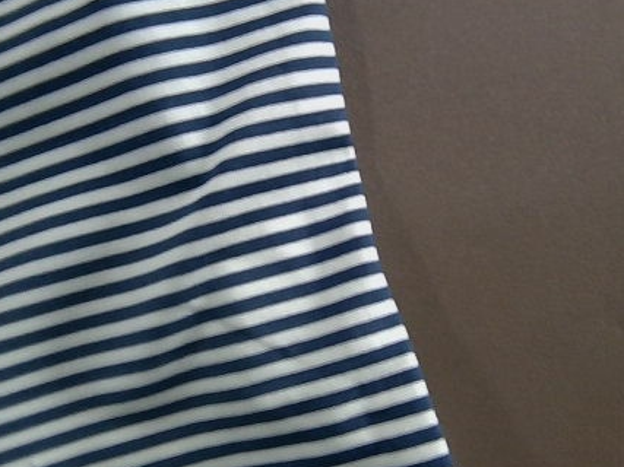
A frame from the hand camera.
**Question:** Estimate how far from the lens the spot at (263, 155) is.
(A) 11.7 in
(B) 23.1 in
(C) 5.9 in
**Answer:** C

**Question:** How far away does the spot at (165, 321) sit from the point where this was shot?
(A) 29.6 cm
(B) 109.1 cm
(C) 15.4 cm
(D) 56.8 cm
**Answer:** C

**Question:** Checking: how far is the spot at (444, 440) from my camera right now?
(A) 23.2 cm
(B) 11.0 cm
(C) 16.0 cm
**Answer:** C

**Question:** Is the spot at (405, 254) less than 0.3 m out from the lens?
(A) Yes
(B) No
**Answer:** A

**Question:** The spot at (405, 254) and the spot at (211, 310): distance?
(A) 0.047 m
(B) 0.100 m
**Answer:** A

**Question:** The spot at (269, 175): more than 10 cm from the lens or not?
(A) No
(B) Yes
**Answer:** B

